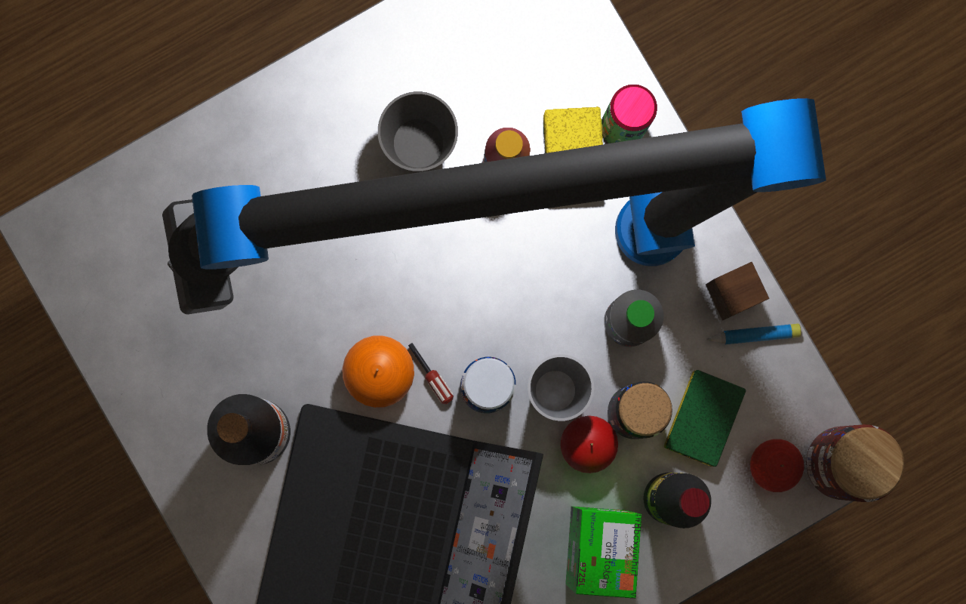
Q: which is nearer, the spot at (149, 226) or the spot at (170, 602)
Return JSON.
A: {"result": "spot at (149, 226)"}
Q: How far from the camera would you say the jar at (640, 411) is? (in metres) Return JSON.
A: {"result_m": 2.20}
Q: what depth is the spot at (816, 528) at
(in metres) Return JSON.
A: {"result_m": 3.21}
Q: Estimate the distance that separates the can at (629, 114) and the jar at (640, 411). (in metres) Return JSON.
A: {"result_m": 0.33}
Q: In the actual world, the screwdriver at (434, 380) is how far from the cup at (561, 387)? (in metres) Return JSON.
A: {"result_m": 0.15}
Q: What depth does the camera see the screwdriver at (434, 380) at? (in metres) Return JSON.
A: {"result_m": 2.31}
Q: Is it more than 5 metres from the camera to the can at (629, 114)? Return JSON.
A: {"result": false}
Q: From this vantage point, how far off is the cup at (561, 387)? (in metres) Return JSON.
A: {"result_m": 2.32}
